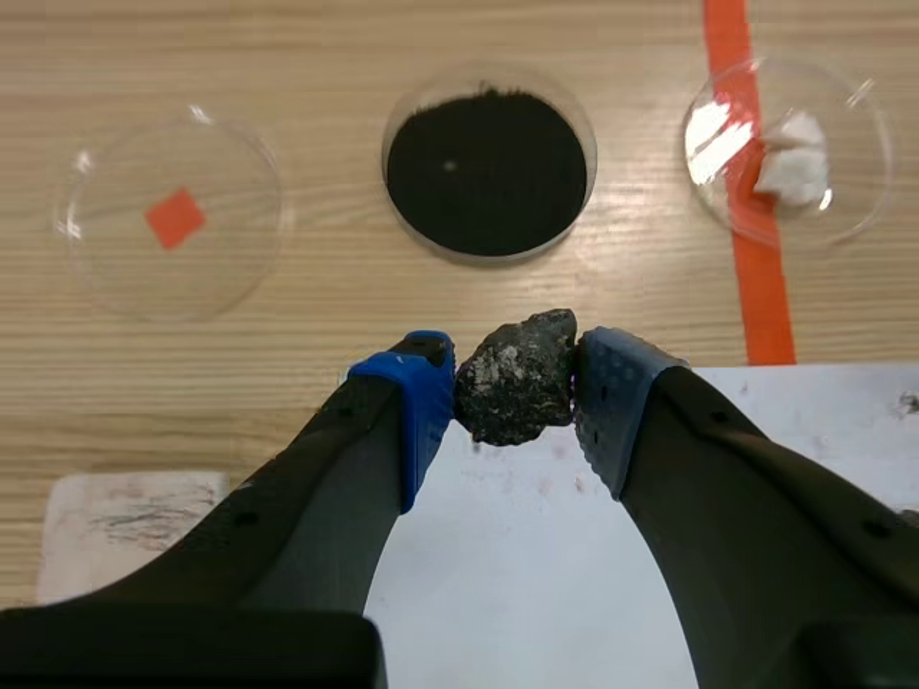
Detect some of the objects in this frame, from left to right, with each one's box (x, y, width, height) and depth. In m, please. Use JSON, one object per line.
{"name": "clear petri dish", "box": [57, 106, 226, 216], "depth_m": 0.235}
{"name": "red square piece", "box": [145, 188, 60, 62], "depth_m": 0.235}
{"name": "clear petri dish", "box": [381, 62, 216, 202], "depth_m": 0.249}
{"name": "petri dish with black powder", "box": [382, 63, 214, 198], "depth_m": 0.239}
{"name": "clear petri dish", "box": [682, 57, 213, 190], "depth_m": 0.247}
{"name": "red tape strip", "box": [704, 0, 93, 365], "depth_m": 0.233}
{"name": "white chunk", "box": [754, 148, 75, 59], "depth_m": 0.232}
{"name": "white chunk", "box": [761, 111, 65, 38], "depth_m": 0.234}

